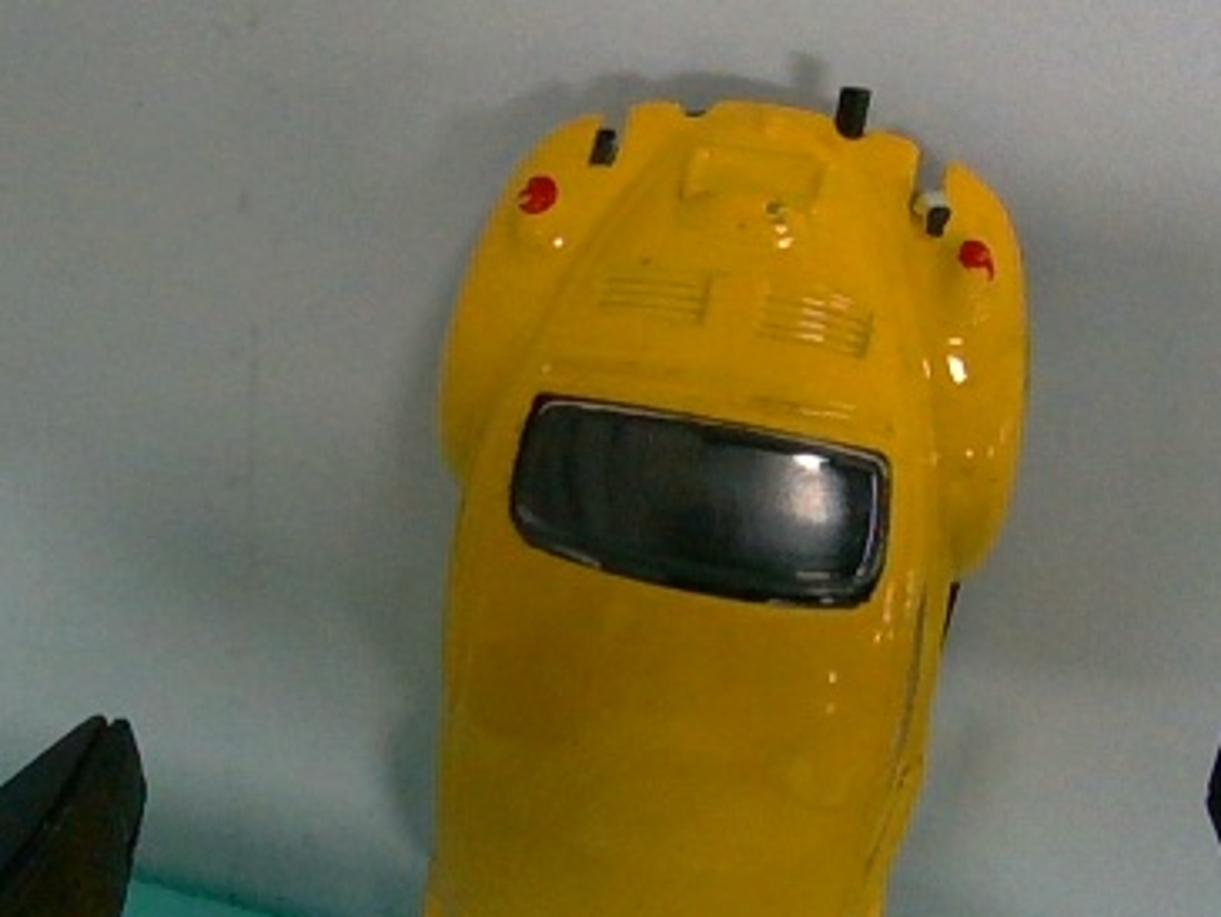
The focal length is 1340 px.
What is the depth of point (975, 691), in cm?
13.0
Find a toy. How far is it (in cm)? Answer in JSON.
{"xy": [730, 393], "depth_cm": 9.1}
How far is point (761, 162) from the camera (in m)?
0.096
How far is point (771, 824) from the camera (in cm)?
9.8
